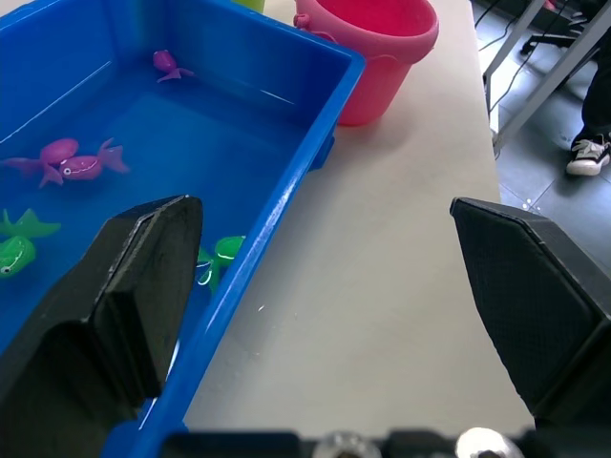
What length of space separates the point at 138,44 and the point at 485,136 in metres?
0.309

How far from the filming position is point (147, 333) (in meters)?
0.064

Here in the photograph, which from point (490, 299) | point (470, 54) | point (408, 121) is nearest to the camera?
point (490, 299)

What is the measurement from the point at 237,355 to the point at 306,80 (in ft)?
0.613

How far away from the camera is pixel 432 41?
0.273 metres

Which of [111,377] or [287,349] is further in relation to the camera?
[287,349]

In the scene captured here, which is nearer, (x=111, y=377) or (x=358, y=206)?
(x=111, y=377)

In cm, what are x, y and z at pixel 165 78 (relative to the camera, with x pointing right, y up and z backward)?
(-10.4, 11.1, -27.9)

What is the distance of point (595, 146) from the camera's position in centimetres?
154.9

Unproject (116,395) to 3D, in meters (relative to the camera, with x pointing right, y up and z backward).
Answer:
(-0.032, -0.029, -0.064)

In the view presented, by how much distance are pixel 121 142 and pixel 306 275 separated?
14.4 cm

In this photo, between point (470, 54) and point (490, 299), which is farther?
point (470, 54)

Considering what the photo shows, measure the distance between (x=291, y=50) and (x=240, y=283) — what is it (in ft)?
0.587

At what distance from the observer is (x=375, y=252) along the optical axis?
25.4cm

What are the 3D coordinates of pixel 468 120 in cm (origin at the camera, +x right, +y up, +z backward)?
(15.9, 10.5, -36.4)

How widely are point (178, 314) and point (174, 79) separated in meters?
0.252

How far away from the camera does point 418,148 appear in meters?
0.326

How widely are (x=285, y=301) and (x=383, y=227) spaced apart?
9.2 centimetres

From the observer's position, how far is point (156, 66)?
281mm

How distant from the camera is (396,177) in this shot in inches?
11.80

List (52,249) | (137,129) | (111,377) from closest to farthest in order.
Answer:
(111,377) < (52,249) < (137,129)

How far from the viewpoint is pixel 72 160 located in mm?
218

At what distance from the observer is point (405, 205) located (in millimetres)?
284
